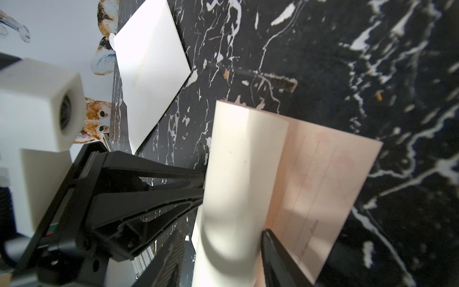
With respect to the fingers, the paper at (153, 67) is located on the left.
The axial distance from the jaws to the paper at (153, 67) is 19.3 cm.
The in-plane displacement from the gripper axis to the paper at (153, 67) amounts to 10.2 cm left and 7.8 cm up.
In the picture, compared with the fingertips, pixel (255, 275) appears lower.
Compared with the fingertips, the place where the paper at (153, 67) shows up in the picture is higher.
